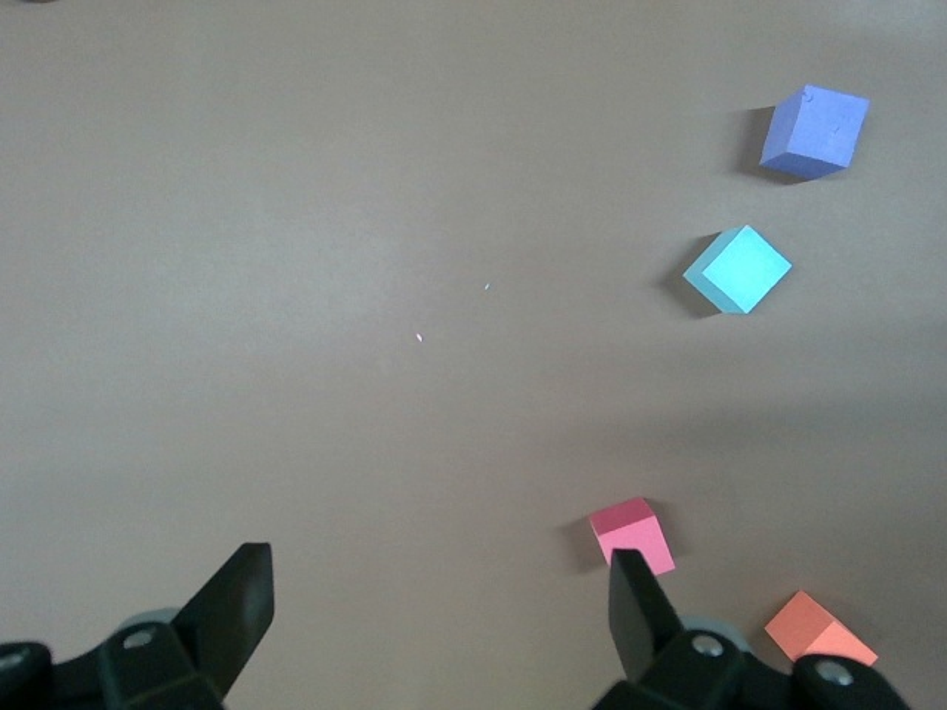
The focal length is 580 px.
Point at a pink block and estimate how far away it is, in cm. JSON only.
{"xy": [626, 525], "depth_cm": 56.4}
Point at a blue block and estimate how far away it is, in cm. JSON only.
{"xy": [810, 144], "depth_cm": 52.3}
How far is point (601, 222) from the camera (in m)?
0.594
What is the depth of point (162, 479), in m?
0.633
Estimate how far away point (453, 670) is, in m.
0.649
